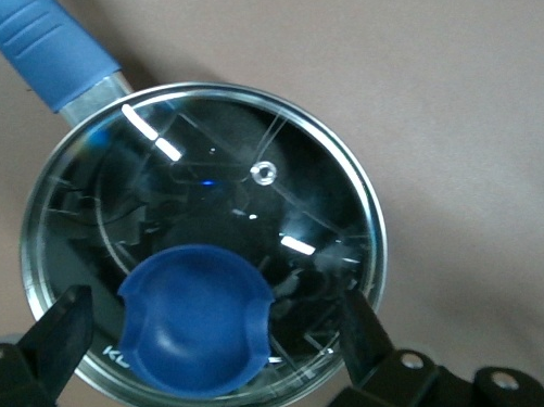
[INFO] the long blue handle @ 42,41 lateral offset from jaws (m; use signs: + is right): -0.07
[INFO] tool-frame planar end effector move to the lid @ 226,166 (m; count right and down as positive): 0.00, -0.05
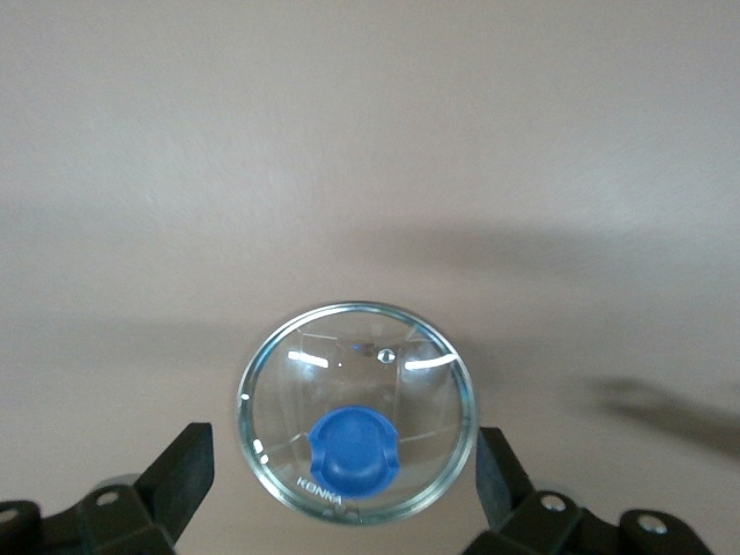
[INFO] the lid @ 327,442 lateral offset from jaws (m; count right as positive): -0.02
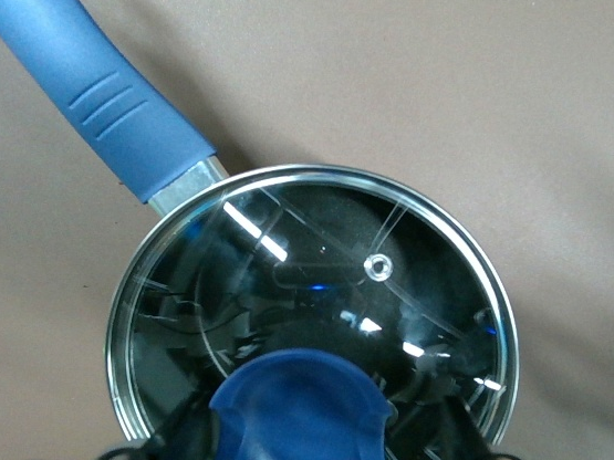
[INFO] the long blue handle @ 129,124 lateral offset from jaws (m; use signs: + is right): -0.07
